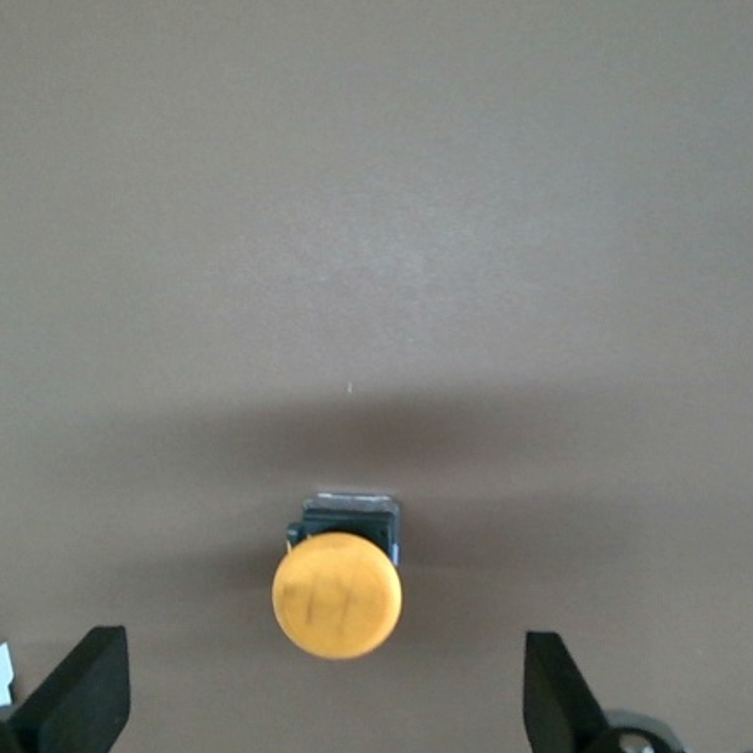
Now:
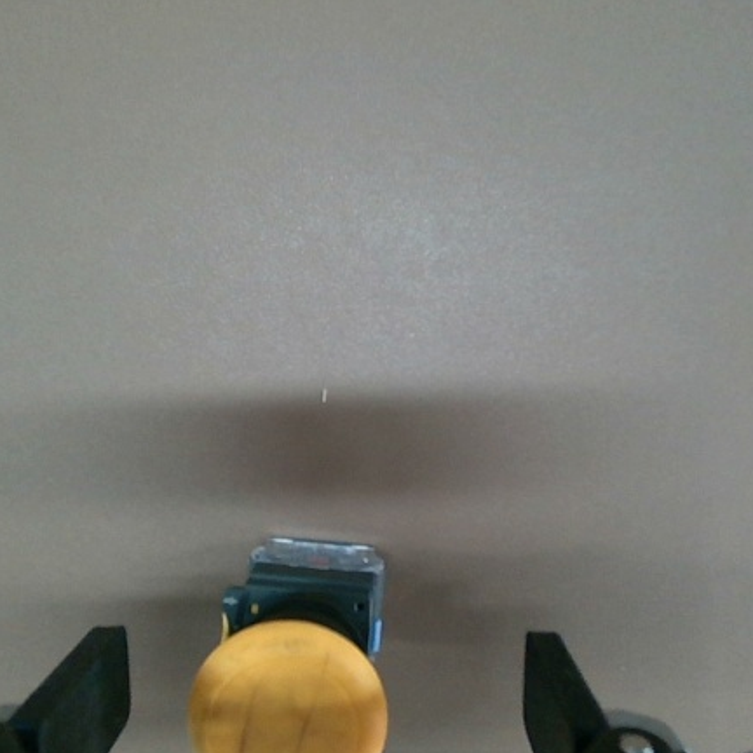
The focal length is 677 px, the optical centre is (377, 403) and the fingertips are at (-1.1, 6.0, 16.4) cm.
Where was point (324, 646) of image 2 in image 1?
[358, 547]
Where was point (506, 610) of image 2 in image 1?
[492, 540]
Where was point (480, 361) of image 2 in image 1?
[463, 356]
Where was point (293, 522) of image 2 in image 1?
[332, 482]
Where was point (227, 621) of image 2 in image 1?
[290, 544]
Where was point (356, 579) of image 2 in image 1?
[379, 516]
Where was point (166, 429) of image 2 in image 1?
[232, 420]
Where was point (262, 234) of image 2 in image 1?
[298, 271]
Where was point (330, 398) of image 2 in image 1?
[354, 389]
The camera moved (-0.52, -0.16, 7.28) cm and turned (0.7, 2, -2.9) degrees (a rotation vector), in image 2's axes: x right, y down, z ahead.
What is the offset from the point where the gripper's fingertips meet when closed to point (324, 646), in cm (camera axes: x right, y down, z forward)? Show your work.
In image 1: (358, 547)
Lens distortion: small
With the camera's turn undone = (358, 547) rotated by (-0.7, -2, 2.9) degrees = (327, 554)
Parallax in y = 554 - 646 = -92 px
Pixels from centre = 554 - 403 = 151 px
Depth = (focal length * move down - pixels from centre * move ahead) / parallax = (677 * (-0.16) - 151 * 7.28) / (-92) = (-108.32 - 1099.28) / (-92) = -1207.6 / (-92) = 13.1 cm
Right of the camera = (x - centre x) * depth / focal length = (324 - 377) * 13.1 / 677 = -1.0 cm
Down from the camera = (y - centre y) * depth / focal length = (646 - 403) * 13.1 / 677 = 4.7 cm
Offset = (right, down, depth) - fingertips = (-1.0, 4.7, 13.1) - (-1.1, 6.0, 16.4) = (0.1, -1.3, -3.3) cm
Would closing now pinch that exact spot? maybe
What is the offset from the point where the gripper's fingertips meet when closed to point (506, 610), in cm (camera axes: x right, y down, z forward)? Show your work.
In image 1: (492, 540)
Lens distortion: small
With the camera's turn undone = (492, 540) rotated by (-0.7, -2, 2.9) degrees = (461, 553)
Parallax in y = 553 - 610 = -57 px
Pixels from centre = 553 - 403 = 150 px
Depth = (focal length * move down - pixels from centre * move ahead) / parallax = (677 * (-0.16) - 150 * 7.28) / (-57) = (-108.32 - 1092) / (-57) = -1200.32 / (-57) = 21.1 cm
Right of the camera = (x - centre x) * depth / focal length = (506 - 377) * 21.1 / 677 = 4.0 cm
Down from the camera = (y - centre y) * depth / focal length = (610 - 403) * 21.1 / 677 = 6.5 cm
Offset = (right, down, depth) - fingertips = (4.0, 6.5, 21.1) - (-1.1, 6.0, 16.4) = (5.1, 0.5, 4.7) cm
Would closing now pinch that exact spot? no
